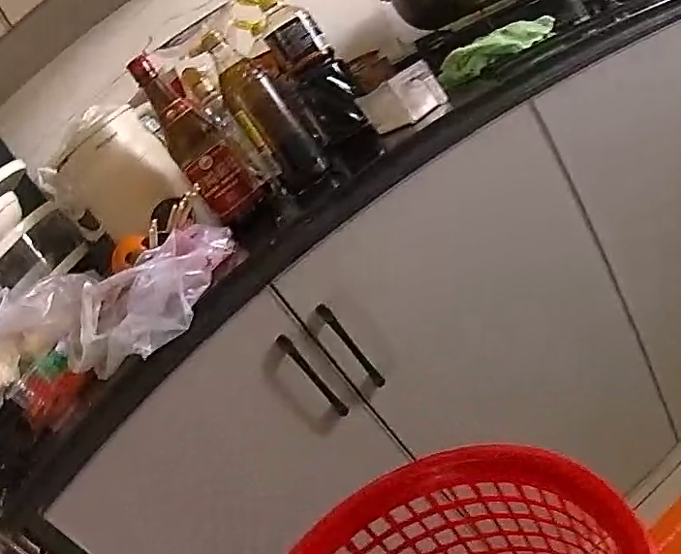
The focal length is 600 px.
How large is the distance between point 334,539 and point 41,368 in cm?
57.3

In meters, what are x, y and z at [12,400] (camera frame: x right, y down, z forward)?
(-0.424, 0.117, 0.666)

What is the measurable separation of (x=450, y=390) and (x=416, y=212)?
237 millimetres

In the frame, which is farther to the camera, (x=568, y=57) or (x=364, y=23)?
(x=364, y=23)

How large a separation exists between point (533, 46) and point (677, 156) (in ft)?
0.907

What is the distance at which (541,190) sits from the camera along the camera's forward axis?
29.09 inches

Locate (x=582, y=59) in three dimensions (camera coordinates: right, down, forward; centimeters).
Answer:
(29.6, -31.0, 72.3)

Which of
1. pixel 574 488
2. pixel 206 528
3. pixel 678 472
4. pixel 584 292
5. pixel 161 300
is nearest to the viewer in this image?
pixel 574 488

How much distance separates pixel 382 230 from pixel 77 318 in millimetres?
400

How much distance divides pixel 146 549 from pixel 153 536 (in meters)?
0.022

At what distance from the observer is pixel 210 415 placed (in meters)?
0.662

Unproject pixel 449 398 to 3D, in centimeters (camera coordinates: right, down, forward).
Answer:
(14.2, 15.8, 75.5)

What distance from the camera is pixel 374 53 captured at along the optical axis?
96.3 centimetres

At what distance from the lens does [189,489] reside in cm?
66.7

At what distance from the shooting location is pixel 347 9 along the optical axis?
1151 millimetres

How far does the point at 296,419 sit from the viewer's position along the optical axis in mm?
696

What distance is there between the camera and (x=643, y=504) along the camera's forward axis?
902 mm

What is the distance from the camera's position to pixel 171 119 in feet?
2.497

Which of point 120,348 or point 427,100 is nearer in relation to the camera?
point 120,348

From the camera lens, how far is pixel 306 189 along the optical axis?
0.740 metres

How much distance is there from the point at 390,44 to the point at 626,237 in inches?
25.93

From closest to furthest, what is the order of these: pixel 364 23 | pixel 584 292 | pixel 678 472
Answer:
pixel 584 292
pixel 678 472
pixel 364 23

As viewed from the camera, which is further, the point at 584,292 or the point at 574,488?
the point at 584,292
